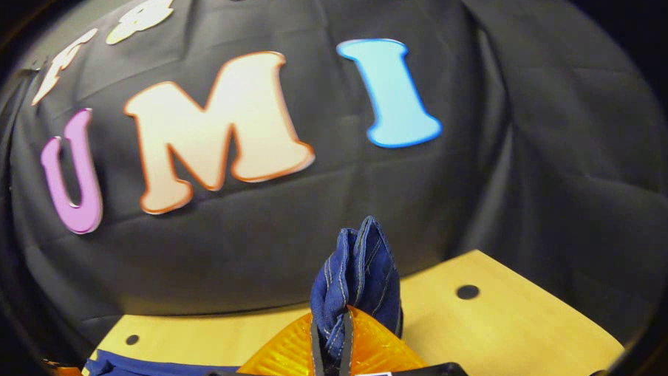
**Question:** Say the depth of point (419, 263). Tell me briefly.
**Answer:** Point (419, 263) sits about 50.0 cm away.

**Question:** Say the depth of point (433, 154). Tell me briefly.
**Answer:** Point (433, 154) sits about 45.9 cm away.

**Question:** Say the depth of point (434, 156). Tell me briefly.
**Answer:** Point (434, 156) sits about 46.0 cm away.

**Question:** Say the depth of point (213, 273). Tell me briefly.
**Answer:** Point (213, 273) sits about 42.9 cm away.

